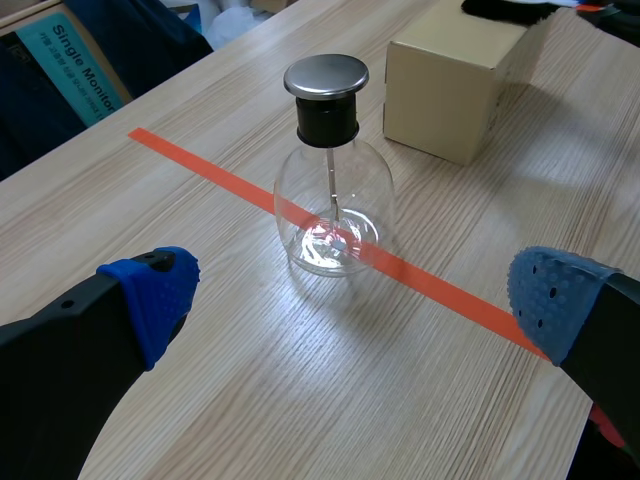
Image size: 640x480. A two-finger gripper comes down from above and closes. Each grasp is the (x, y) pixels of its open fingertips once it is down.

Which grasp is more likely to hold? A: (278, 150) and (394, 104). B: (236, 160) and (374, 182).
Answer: A

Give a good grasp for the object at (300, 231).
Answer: [[266, 116], [393, 133]]

